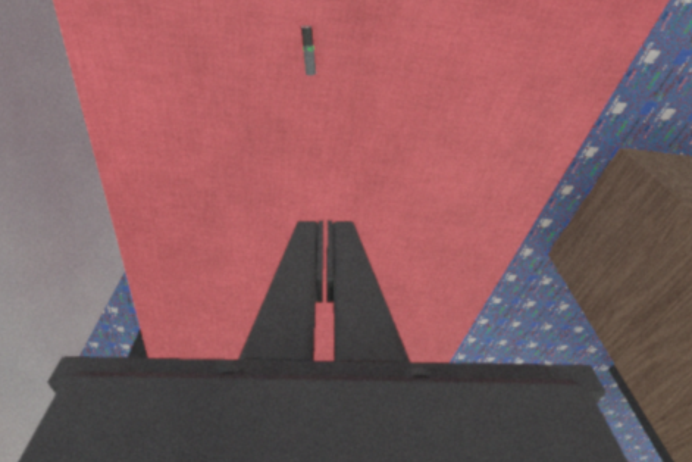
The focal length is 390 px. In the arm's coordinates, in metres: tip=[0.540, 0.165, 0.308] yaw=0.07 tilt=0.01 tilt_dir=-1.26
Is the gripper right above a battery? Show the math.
Battery: at (309, 49)
Going straight down, the gripper lands at: (326, 8)
Error right in the image ~ -0.016 m
Error up in the image ~ -0.032 m
Image right, in the arm's axes = (cos(yaw), sin(yaw)) = (cos(0.07), sin(0.07)) = (0.998, 0.070)
Image up, in the arm's axes = (-sin(yaw), cos(yaw)) = (-0.070, 0.998)
Move = error right * image right + error up * image up = -0.016 * (0.998, 0.070) + (-0.032) * (-0.070, 0.998) = (-0.014, -0.033) m
Target = tip + move = (0.540, 0.165) + (-0.014, -0.033) = (0.526, 0.132) m
Distance to move = sqrt((-0.014)**2 + (-0.033)**2) = 0.036 m
Lined up (within 0.02 m)? 0.036 >= 0.02, so no
